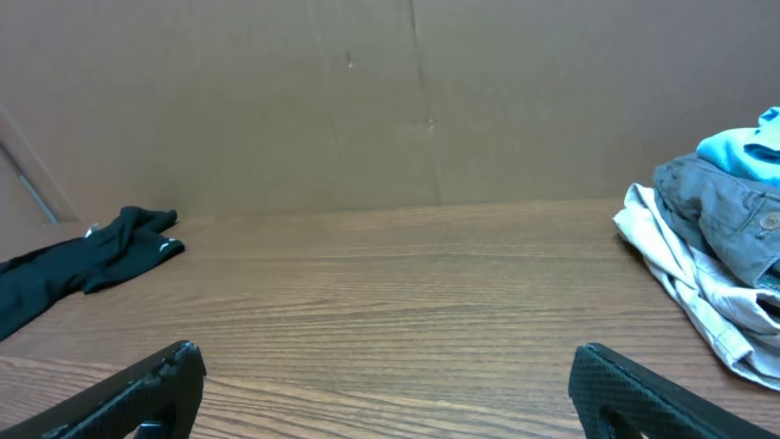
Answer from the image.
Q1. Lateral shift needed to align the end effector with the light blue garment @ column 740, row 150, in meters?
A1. right: 0.318

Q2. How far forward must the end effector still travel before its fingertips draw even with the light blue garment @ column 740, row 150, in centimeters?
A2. 27.8

